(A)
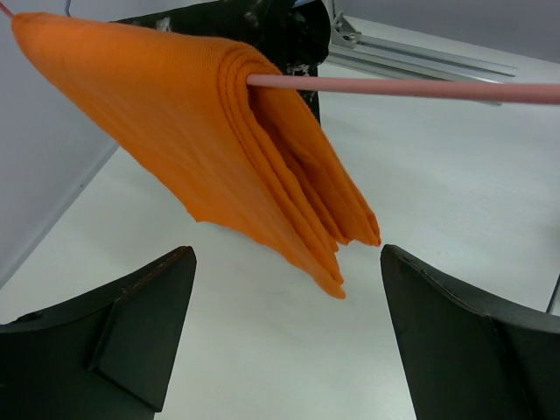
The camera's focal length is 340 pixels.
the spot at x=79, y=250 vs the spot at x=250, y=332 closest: the spot at x=250, y=332
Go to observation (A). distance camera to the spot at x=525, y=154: 19 inches
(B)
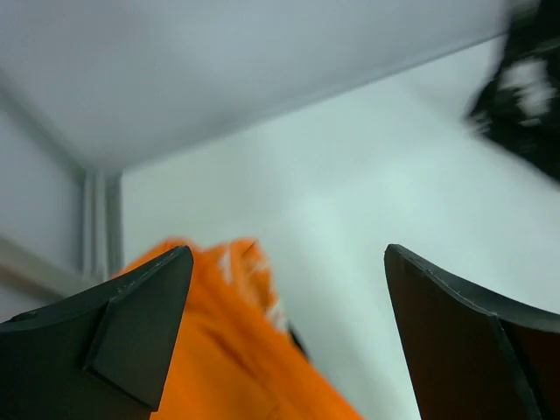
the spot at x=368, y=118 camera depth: 26 inches
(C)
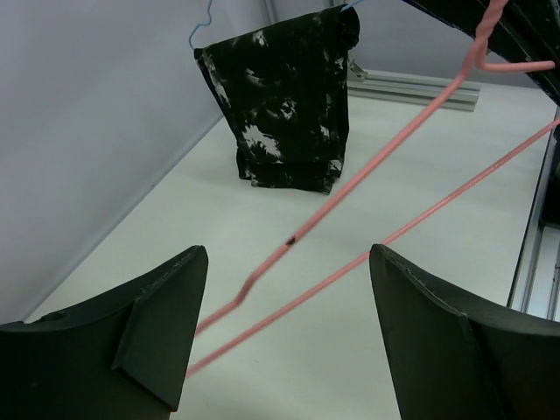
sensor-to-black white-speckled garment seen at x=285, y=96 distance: 22 inches
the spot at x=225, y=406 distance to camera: 18 inches
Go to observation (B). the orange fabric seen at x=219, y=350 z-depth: 12 inches
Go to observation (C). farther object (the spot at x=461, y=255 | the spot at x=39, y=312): the spot at x=39, y=312
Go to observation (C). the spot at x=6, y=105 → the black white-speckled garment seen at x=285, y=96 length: 17 inches
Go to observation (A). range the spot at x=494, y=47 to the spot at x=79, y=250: 31 inches
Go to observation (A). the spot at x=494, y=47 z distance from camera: 23 inches
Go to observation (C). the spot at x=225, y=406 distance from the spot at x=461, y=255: 16 inches
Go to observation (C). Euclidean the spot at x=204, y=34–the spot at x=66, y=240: 22 inches
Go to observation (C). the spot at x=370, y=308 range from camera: 20 inches
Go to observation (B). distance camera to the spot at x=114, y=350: 3 inches
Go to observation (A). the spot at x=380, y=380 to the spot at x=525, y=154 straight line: 14 inches
